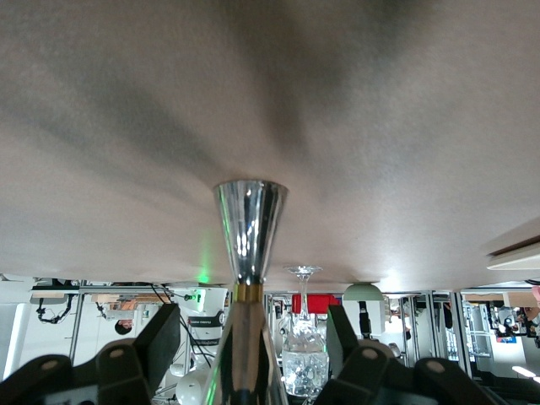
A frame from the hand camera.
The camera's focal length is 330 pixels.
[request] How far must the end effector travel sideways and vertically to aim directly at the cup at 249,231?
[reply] 0.1cm to the left; 4.9cm up
